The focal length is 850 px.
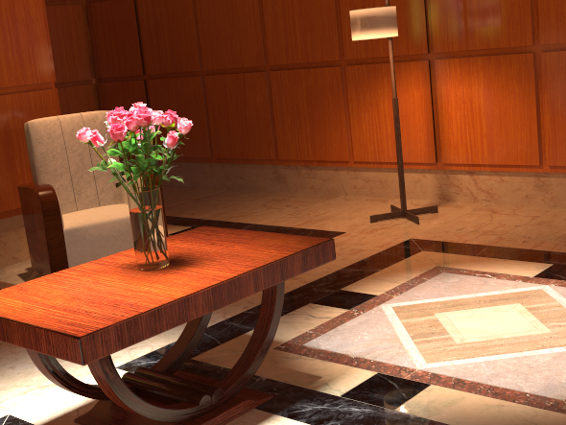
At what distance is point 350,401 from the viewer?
10.1 ft

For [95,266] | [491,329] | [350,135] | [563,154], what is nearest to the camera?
[95,266]

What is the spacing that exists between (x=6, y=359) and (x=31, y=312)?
4.36 ft

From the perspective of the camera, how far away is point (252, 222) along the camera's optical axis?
6.26m

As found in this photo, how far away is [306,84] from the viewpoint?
6.86 meters

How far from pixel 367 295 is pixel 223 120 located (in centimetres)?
369

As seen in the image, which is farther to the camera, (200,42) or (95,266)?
(200,42)

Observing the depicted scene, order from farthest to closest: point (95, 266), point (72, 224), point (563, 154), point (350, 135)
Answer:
point (350, 135)
point (563, 154)
point (72, 224)
point (95, 266)

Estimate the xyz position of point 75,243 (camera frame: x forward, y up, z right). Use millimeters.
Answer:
(4950, -177, -1205)

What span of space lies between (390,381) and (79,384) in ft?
3.73

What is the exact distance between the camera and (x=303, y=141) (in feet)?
23.0

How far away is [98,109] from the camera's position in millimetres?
8748

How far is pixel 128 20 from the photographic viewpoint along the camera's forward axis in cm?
815

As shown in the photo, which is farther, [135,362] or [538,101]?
[538,101]

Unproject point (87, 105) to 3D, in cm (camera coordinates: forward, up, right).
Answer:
(861, 109, -198)

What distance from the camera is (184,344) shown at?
340 centimetres

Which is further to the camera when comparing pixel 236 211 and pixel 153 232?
pixel 236 211

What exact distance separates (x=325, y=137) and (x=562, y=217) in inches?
83.5

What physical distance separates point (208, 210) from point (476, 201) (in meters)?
2.13

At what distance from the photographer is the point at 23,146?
5663 mm

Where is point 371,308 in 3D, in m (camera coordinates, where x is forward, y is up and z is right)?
(4.05, -0.45, 0.42)

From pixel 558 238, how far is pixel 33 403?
3.08m

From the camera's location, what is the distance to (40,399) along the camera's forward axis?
3384 mm
